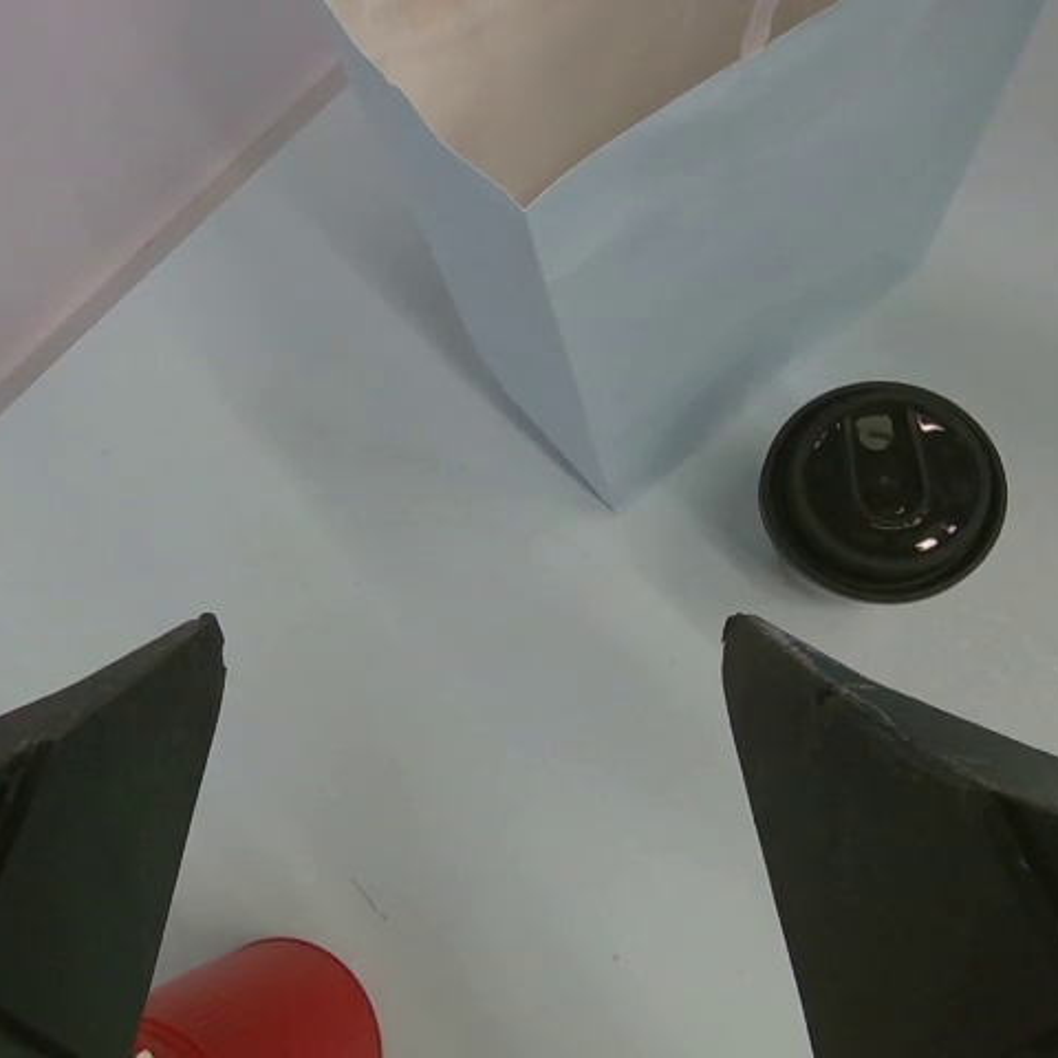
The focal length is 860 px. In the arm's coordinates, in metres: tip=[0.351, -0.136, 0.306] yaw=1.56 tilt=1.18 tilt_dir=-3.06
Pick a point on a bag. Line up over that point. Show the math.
Bag: at (664, 188)
Where the gripper would land: (615, 733)
Offset right in the picture ≈ 0.041 m
Offset up in the picture ≈ 0.130 m
Picture right, in the arm's axes = (cos(yaw), sin(yaw)) = (cos(1.56), sin(1.56)) = (0.011, 1.000)
Picture up, in the arm's axes = (-sin(yaw), cos(yaw)) = (-1.000, 0.011)
Move = offset right × picture right + offset up × picture up = 0.041 × (0.011, 1.000) + 0.130 × (-1.000, 0.011) = (-0.130, 0.042) m
Goal = tip + move = (0.351, -0.136) + (-0.130, 0.042) = (0.221, -0.094) m
Distance to move = √((-0.130)² + 0.042²) = 0.137 m
Lined up to begin with (within 0.02 m)? 0.137 ≥ 0.02, so no
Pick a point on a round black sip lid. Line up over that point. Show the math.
Round black sip lid: at (880, 479)
Where the gripper would land: (615, 733)
Offset right in the picture ≈ 0.115 m
Offset up in the picture ≈ 0.087 m
Picture right, in the arm's axes = (cos(yaw), sin(yaw)) = (cos(1.56), sin(1.56)) = (0.011, 1.000)
Picture up, in the arm's axes = (-sin(yaw), cos(yaw)) = (-1.000, 0.011)
Move = offset right × picture right + offset up × picture up = 0.115 × (0.011, 1.000) + 0.087 × (-1.000, 0.011) = (-0.086, 0.116) m
Goal = tip + move = (0.351, -0.136) + (-0.086, 0.116) = (0.265, -0.020) m
Distance to move = √((-0.086)² + 0.116²) = 0.144 m
Lined up to begin with (within 0.02 m)? 0.144 ≥ 0.02, so no
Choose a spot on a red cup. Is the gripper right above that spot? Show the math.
Red cup: at (274, 1001)
Where the gripper would land: (615, 733)
Offset right in the picture ≈ -0.144 m
Offset up in the picture ≈ -0.113 m
Picture right, in the arm's axes = (cos(yaw), sin(yaw)) = (cos(1.56), sin(1.56)) = (0.011, 1.000)
Picture up, in the arm's axes = (-sin(yaw), cos(yaw)) = (-1.000, 0.011)
Move = offset right × picture right + offset up × picture up = -0.144 × (0.011, 1.000) + (-0.113) × (-1.000, 0.011) = (0.111, -0.145) m
Goal = tip + move = (0.351, -0.136) + (0.111, -0.145) = (0.462, -0.281) m
Distance to move = √(0.111² + (-0.145)²) = 0.183 m
Lined up (within 0.02 m)? 0.183 ≥ 0.02, so no
